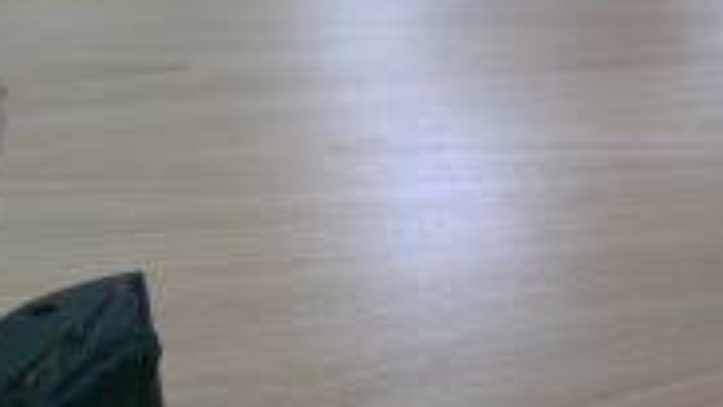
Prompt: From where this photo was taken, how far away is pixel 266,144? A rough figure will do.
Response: 243 millimetres

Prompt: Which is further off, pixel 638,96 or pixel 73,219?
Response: Pixel 638,96

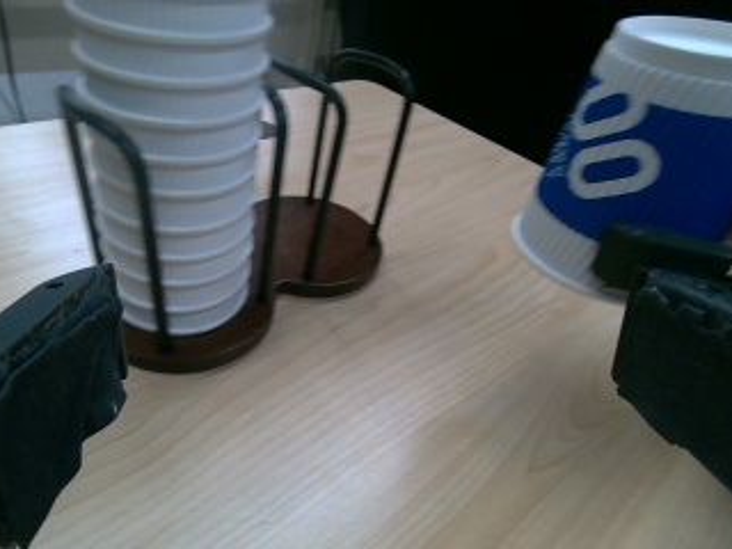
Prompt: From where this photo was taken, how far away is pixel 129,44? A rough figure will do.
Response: 168 millimetres

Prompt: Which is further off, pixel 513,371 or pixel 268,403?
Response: Pixel 513,371

